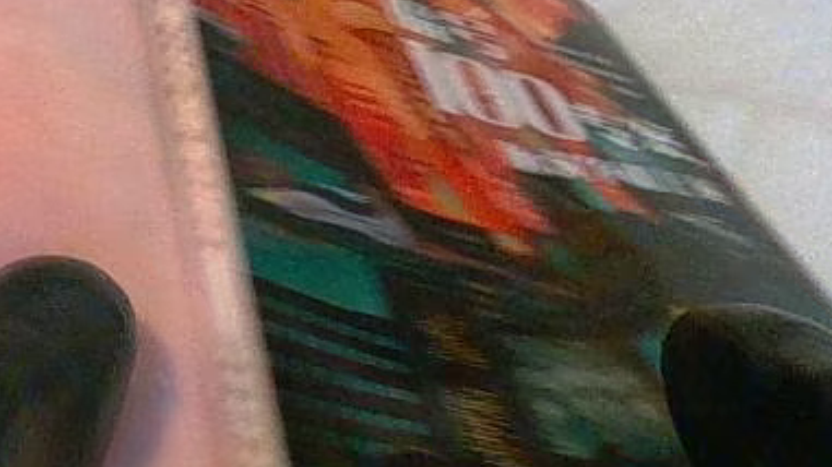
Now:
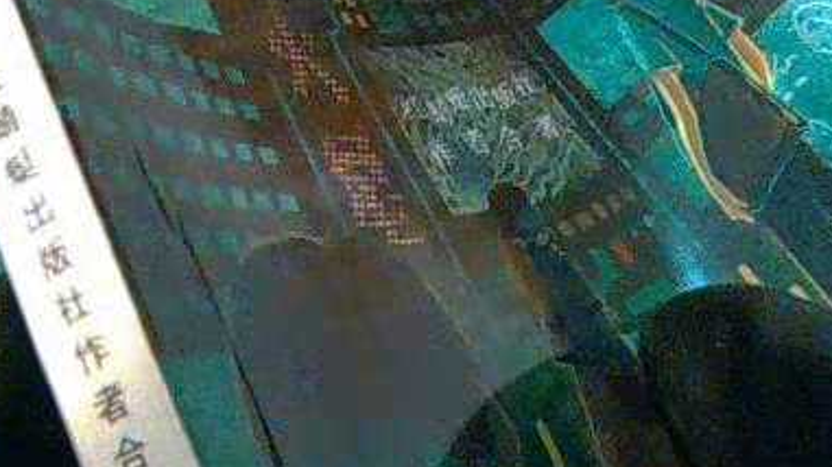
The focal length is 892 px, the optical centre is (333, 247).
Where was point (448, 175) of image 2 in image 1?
moved
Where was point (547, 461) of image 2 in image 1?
on the gripper
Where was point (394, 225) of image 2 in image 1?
moved
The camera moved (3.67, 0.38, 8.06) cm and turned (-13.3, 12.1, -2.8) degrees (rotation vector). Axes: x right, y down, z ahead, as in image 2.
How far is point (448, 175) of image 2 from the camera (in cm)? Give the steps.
Same point in image 1: it moved, so can't triangulate
Depth: about 11.0 cm
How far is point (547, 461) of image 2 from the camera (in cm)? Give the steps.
Same point in image 1: it moves with the camera, so can't triangulate
Depth: about 9.1 cm
